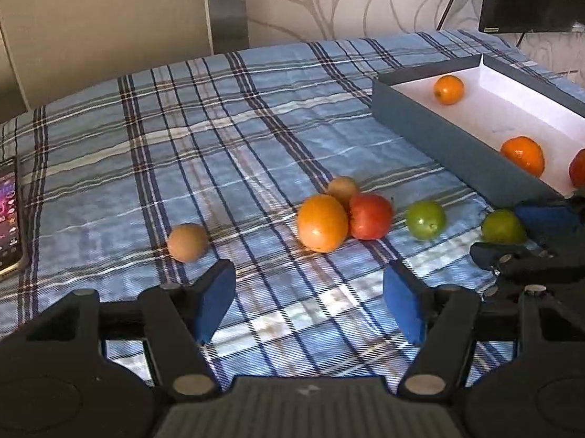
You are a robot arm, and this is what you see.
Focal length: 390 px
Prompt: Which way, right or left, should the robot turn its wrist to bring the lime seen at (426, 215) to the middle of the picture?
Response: Right

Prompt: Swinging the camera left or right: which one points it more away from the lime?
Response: Left

